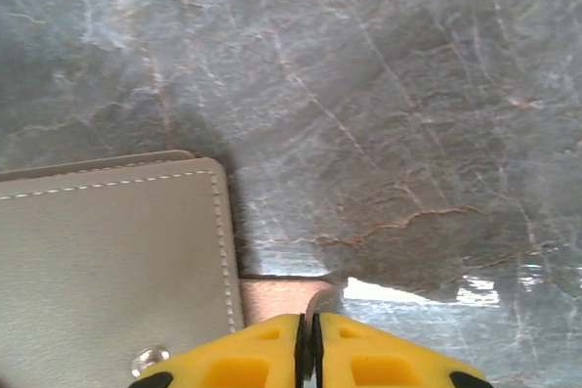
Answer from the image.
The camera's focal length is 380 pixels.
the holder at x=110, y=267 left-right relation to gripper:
Left
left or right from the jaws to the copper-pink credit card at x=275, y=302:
Left
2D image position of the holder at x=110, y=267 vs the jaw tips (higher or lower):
Higher
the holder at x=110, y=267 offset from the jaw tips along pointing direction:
1.2 cm
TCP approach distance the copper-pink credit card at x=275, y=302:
1.9 cm
